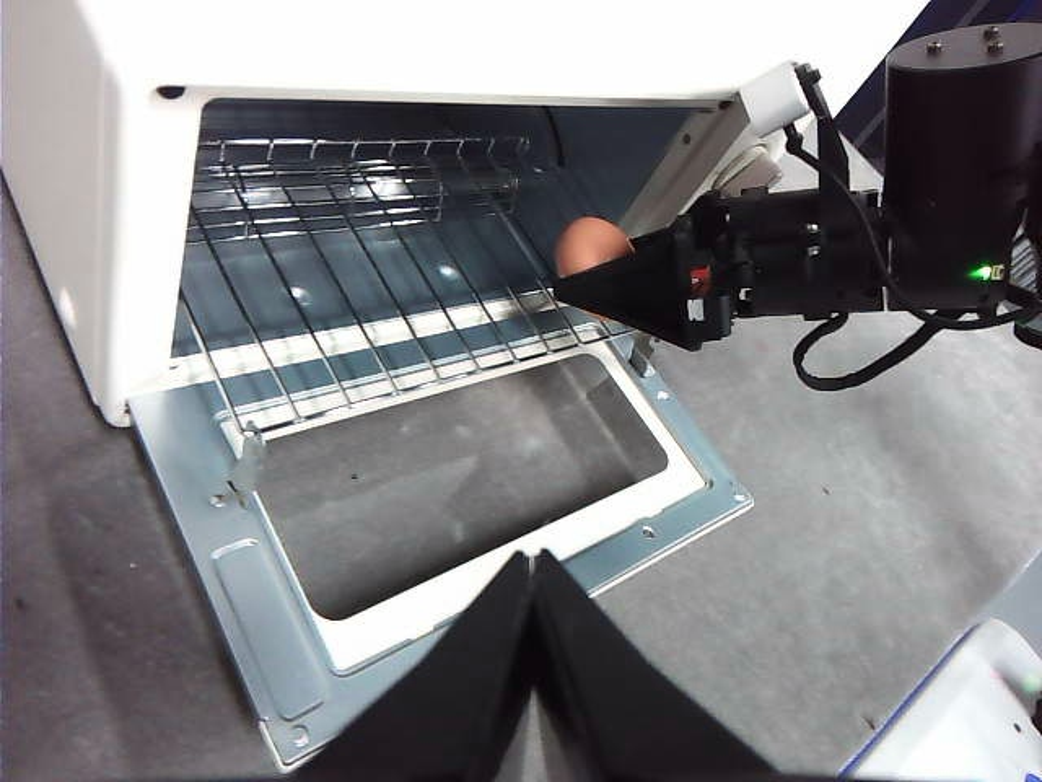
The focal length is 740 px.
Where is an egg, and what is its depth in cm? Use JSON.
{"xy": [590, 248], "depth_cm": 39.8}
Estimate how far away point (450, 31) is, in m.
0.260
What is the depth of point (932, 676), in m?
0.478
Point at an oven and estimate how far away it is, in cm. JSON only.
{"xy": [96, 196], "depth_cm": 23.1}
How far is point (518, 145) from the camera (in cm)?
53.1
